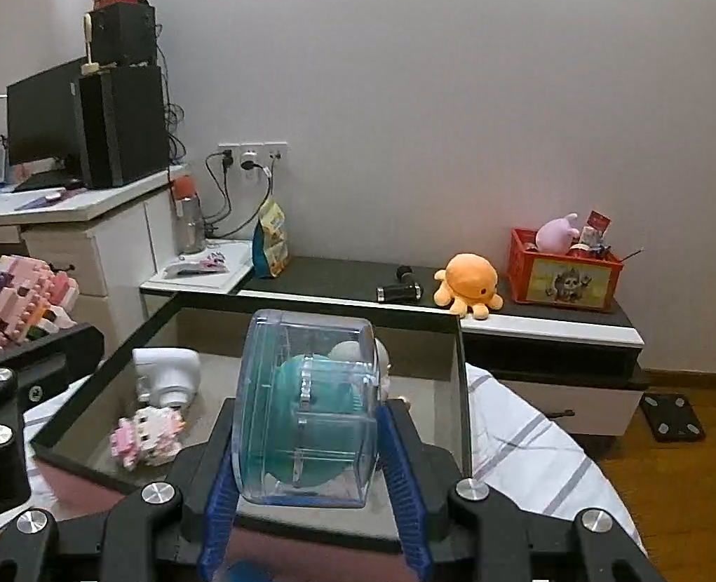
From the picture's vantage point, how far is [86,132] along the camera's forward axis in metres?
1.036

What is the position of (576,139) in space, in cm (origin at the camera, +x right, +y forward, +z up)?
(69.1, 117.3, 46.9)

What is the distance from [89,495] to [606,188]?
147.9 cm

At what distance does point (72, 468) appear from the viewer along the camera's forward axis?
20.5cm

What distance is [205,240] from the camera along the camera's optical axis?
4.813ft

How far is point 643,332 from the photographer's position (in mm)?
1388

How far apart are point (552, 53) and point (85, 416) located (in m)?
1.397

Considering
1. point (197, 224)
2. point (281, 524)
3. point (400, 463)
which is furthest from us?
point (197, 224)

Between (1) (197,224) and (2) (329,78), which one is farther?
(1) (197,224)

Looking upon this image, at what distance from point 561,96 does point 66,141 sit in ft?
5.480

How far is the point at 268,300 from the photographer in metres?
0.404

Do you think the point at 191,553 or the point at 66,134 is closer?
the point at 191,553

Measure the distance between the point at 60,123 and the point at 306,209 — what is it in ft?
3.205

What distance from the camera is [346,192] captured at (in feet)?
4.492

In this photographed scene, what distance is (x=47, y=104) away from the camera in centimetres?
119.0

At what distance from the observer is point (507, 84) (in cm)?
114.4

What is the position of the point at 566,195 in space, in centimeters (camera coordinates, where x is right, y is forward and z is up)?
(67.3, 125.4, 30.4)

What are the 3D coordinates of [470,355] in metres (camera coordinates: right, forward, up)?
(0.301, 1.115, -0.167)

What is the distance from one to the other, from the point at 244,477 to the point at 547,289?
3.984ft

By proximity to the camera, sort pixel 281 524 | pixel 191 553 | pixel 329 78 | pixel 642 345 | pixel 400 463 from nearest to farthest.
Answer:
pixel 191 553
pixel 400 463
pixel 281 524
pixel 642 345
pixel 329 78

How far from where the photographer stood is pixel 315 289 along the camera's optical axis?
4.074 feet

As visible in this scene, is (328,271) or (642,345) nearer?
(642,345)

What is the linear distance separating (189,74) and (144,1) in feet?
1.044
